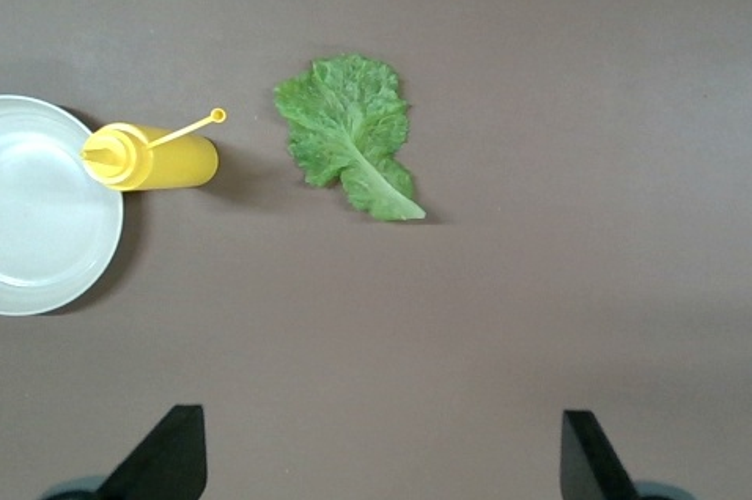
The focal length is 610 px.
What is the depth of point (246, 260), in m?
0.567
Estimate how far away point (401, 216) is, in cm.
54.4
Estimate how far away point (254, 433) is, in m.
0.575
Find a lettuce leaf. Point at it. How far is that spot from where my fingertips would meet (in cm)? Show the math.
Where the fingertips would meet: at (388, 423), depth: about 16.4 cm
Lettuce leaf: at (348, 134), depth: about 54.1 cm
Forward = object depth - fingertip depth = 54.1 - 16.4 = 37.7 cm
Right of the fingertips: about -6.0 cm
Down from the fingertips: about -12.0 cm
Distance = sqrt(forward^2 + right^2 + down^2) = sqrt(37.7^2 + (-6.0)^2 + (-12.0)^2) = 40.0 cm
